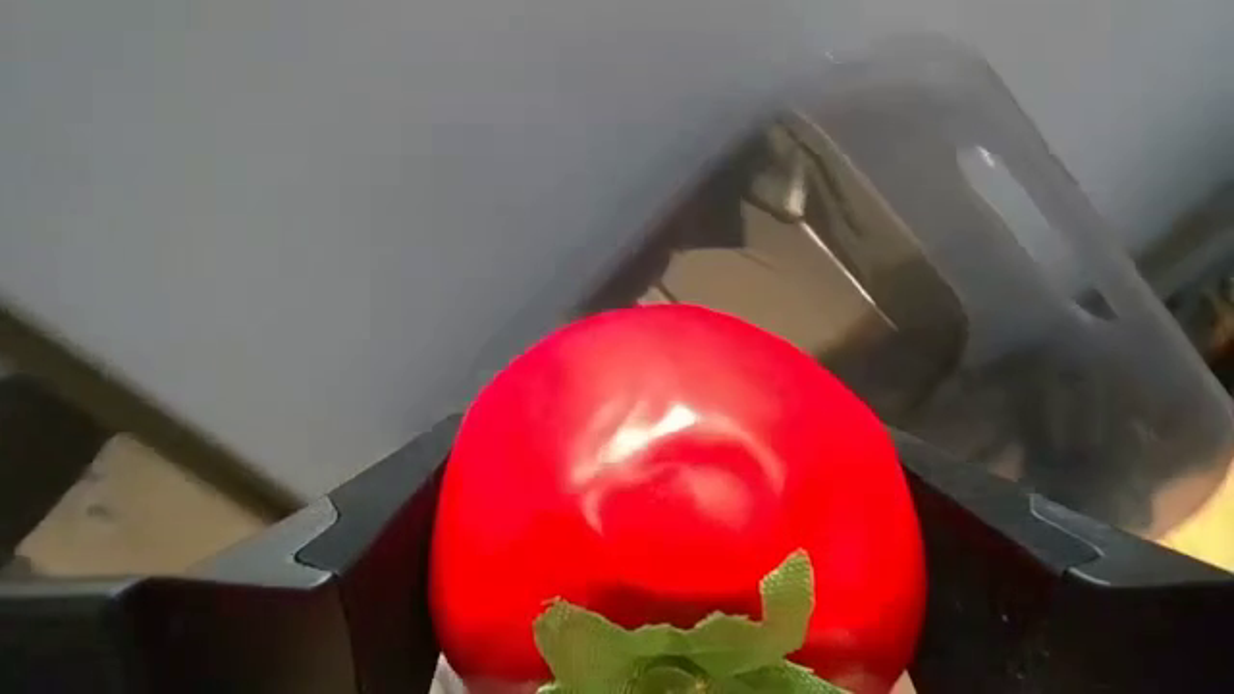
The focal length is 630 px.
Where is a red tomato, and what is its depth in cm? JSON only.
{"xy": [675, 484], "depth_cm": 6.3}
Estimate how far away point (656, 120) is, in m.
0.183
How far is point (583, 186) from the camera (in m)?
0.188
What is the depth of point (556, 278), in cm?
19.9
